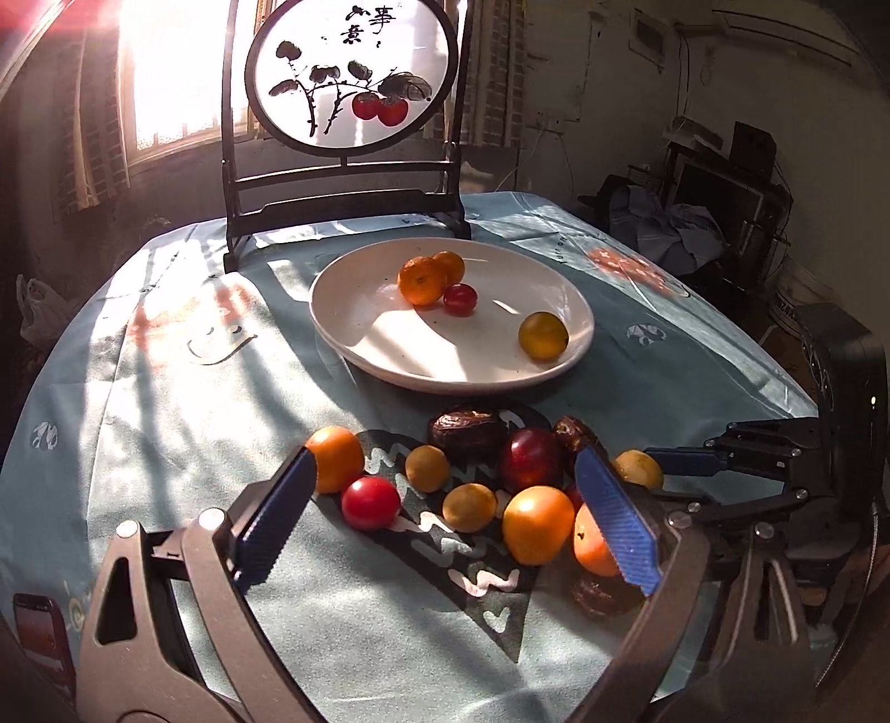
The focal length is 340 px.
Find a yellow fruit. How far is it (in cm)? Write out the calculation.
Pixel: (428, 470)
Endpoints: (416, 447), (437, 489)
Apparent size = √((437 - 416)² + (489 - 447)²) = 47 px
Physical size ≈ 2.6 cm
Depth = focal length · physical size / apparent size = 340 · 2.6 / 47 = 18.8 cm
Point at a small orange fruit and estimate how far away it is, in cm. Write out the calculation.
Pixel: (421, 280)
Endpoints: (406, 300), (437, 262)
Apparent size = √((437 - 406)² + (300 - 262)²) = 49 px
Physical size ≈ 4.5 cm
Depth = focal length · physical size / apparent size = 340 · 4.5 / 49 = 31.2 cm
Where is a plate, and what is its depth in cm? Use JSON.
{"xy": [431, 350], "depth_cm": 27.6}
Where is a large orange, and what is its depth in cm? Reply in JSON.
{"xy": [338, 452], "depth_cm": 17.2}
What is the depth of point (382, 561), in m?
0.148
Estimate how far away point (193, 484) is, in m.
0.160
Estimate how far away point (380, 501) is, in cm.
15.8
